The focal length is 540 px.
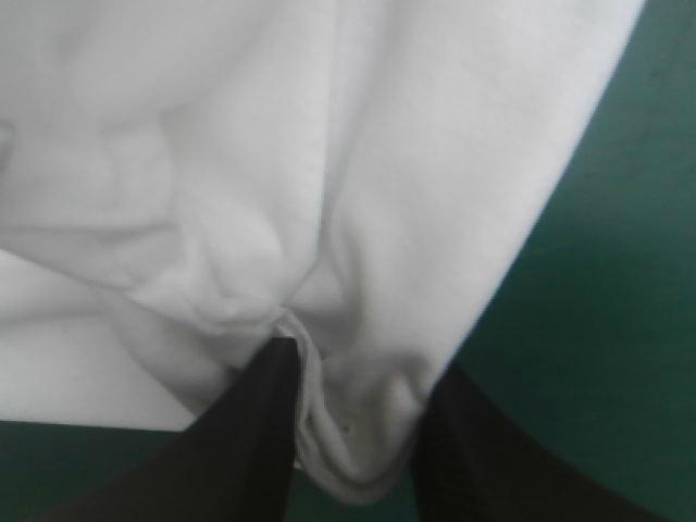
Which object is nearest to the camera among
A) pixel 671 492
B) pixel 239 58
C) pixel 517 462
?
pixel 517 462

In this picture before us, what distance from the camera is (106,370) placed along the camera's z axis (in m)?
0.122

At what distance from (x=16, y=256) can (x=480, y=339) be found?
0.095 metres

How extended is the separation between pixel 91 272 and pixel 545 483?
0.290ft

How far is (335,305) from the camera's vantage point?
4.33 inches

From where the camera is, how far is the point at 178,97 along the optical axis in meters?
0.098

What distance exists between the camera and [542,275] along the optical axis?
0.103 meters

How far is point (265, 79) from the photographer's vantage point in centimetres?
9.5

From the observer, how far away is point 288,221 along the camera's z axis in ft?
0.339

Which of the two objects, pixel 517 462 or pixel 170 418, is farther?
pixel 170 418

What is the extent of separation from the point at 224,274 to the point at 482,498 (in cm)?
6.4

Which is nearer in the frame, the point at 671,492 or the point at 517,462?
the point at 517,462

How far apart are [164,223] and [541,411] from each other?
8.7 cm

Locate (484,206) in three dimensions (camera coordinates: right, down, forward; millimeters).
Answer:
(25, -5, 97)

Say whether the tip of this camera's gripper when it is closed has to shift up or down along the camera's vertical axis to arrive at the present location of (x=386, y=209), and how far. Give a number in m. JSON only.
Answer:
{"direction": "up", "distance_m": 0.037}

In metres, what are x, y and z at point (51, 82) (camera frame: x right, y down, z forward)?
(-0.052, -0.027, 0.097)

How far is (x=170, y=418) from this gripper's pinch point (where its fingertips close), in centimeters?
4.3

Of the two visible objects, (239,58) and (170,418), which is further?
(170,418)

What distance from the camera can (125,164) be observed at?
0.337 ft

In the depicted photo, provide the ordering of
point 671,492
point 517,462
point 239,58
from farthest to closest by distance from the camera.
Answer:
1. point 671,492
2. point 239,58
3. point 517,462

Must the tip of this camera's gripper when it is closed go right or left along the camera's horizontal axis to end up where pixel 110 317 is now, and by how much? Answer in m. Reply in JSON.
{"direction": "left", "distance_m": 0.051}

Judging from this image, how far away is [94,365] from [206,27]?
3.08 inches

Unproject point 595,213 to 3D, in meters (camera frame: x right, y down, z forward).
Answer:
(0.045, -0.004, 0.098)

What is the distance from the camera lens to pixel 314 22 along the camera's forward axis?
91mm

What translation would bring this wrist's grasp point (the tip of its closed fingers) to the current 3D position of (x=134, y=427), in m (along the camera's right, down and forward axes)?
(-0.051, 0.013, 0.005)

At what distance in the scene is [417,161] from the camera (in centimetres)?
9.7

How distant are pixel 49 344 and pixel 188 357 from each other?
3.3 cm
